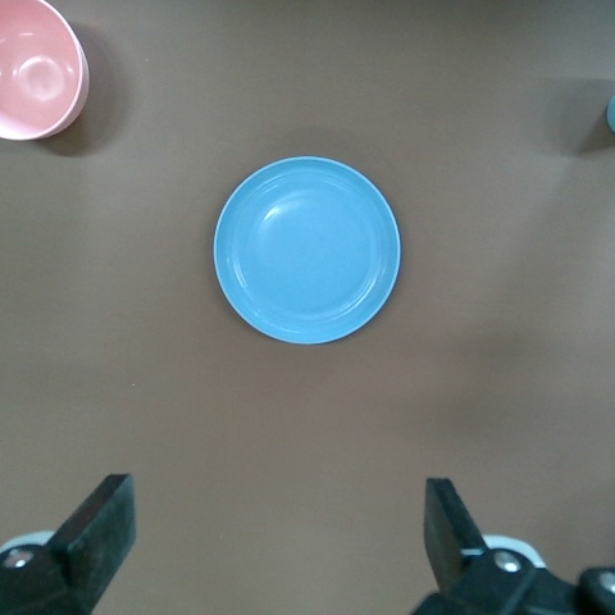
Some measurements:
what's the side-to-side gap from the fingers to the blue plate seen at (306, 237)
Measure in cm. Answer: Right 0.3 cm.
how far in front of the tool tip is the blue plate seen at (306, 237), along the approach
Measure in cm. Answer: Roughly 39.4 cm.
